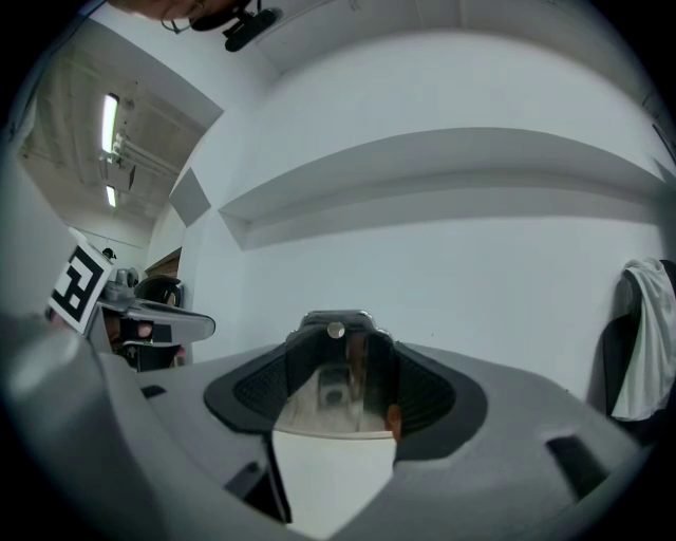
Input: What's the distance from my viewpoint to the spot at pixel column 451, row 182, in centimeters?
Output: Maybe 36.6 centimeters.
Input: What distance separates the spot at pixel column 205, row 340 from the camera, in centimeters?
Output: Estimated at 49.1 centimeters.
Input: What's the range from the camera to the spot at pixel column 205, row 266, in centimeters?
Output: It's 53.0 centimeters away.
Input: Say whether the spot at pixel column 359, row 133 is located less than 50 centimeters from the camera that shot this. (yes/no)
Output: yes
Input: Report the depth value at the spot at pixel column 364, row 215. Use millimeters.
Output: I'd say 460 millimeters.
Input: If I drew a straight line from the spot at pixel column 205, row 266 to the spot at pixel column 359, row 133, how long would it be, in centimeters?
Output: Best guess: 70.3 centimeters.
